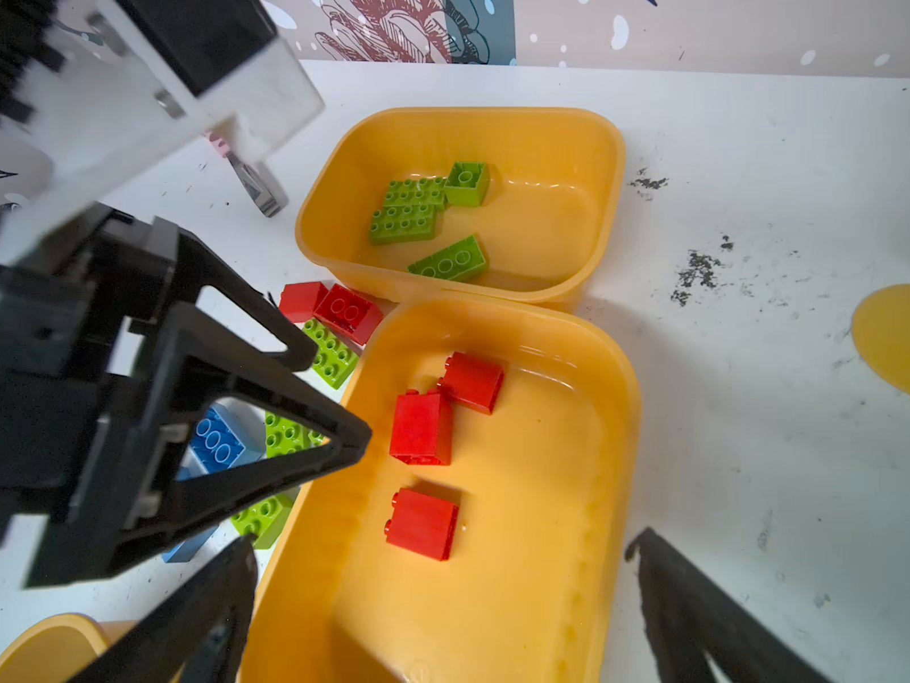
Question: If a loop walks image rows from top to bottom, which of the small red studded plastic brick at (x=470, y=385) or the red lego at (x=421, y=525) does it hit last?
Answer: the red lego

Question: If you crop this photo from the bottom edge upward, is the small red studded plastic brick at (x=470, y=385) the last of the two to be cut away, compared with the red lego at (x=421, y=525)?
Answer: yes

